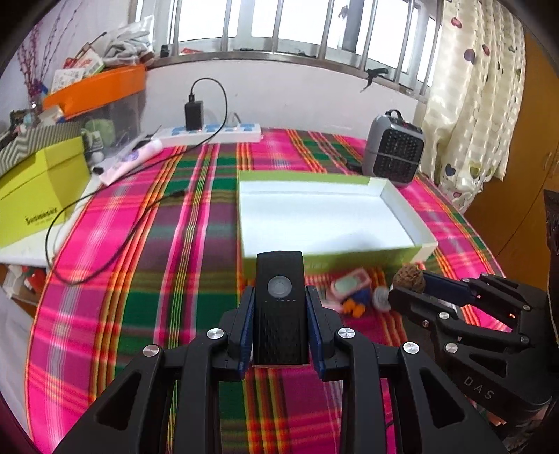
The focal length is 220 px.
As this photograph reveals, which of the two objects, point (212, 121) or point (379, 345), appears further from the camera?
point (212, 121)

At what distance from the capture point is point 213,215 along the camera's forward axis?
26.0 centimetres

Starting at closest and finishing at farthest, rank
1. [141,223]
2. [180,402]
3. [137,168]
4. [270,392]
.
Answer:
1. [180,402]
2. [270,392]
3. [141,223]
4. [137,168]

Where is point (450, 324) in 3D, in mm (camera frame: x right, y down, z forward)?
(95, 49, 84)

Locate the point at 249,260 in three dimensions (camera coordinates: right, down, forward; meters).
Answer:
(-0.025, 0.019, 0.179)

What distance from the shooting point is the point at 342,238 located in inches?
10.10

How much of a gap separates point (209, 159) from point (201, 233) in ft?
0.64

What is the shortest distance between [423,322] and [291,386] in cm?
10.6

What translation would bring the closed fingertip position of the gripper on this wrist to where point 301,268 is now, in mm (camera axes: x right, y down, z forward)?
(13, -17, -12)

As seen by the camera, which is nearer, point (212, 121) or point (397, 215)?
point (397, 215)

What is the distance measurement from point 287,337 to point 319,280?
11.7 centimetres

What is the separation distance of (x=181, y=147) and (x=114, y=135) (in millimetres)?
195

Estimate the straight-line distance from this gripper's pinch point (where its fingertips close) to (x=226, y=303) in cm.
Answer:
7.4

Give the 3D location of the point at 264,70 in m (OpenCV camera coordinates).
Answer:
(-0.041, -0.460, 0.460)

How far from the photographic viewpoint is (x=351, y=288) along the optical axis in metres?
0.18

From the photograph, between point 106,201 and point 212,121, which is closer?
point 106,201

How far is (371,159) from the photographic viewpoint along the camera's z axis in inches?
13.55

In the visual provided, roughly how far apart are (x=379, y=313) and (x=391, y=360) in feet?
0.46

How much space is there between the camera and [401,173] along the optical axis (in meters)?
0.35

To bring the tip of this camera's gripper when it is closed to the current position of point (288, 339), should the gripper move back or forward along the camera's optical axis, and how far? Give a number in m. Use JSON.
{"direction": "back", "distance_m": 0.032}

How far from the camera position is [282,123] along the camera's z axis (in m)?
0.58

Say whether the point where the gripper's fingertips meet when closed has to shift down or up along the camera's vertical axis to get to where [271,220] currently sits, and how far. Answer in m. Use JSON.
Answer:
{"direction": "up", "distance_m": 0.056}

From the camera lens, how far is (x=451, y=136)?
21.34 inches

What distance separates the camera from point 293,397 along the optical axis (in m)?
0.13

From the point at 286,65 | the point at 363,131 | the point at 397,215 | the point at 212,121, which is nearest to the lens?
the point at 397,215

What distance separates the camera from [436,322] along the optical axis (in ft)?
0.31

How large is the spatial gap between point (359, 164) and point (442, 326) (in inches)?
15.36
